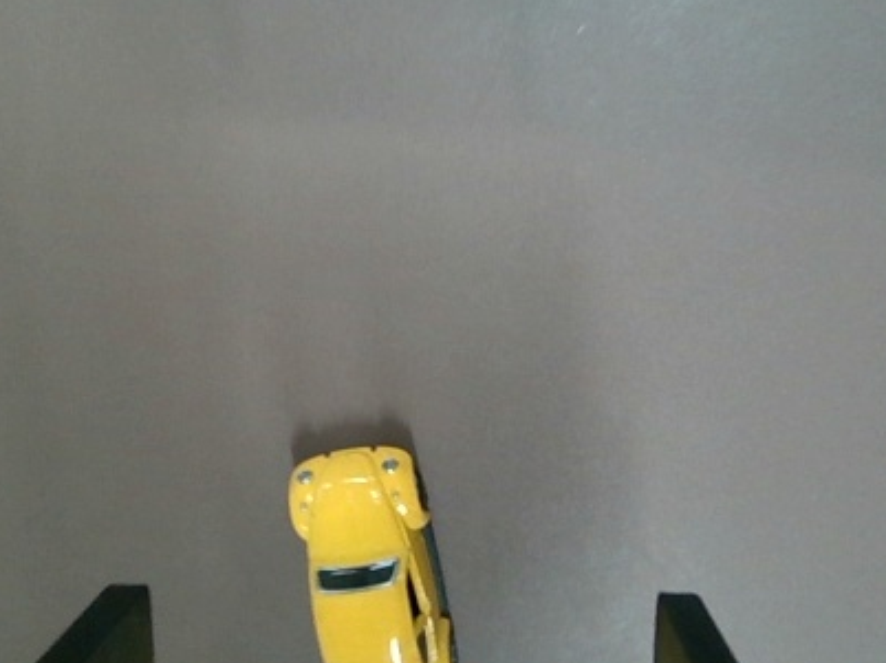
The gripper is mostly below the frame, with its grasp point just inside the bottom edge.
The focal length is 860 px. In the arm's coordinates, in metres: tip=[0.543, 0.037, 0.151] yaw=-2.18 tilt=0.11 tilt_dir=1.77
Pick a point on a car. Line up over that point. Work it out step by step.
Car: pixel (373, 580)
Where the gripper would land: (463, 416)
Error right in the picture ≈ -0.031 m
Error up in the picture ≈ -0.052 m
Picture right, in the arm's axes = (cos(yaw), sin(yaw)) = (cos(-2.18), sin(-2.18)) = (-0.572, -0.820)
Picture up, in the arm's axes = (-sin(yaw), cos(yaw)) = (0.820, -0.572)
Move = error right × picture right + error up × picture up = -0.031 × (-0.572, -0.820) + (-0.052) × (0.820, -0.572) = (-0.025, 0.055) m
New position = tip + move = (0.543, 0.037) + (-0.025, 0.055) = (0.518, 0.092) m
Length of the move = √((-0.025)² + 0.055²) = 0.060 m
Already lined up (within 0.02 m)? 0.060 ≥ 0.02, so no
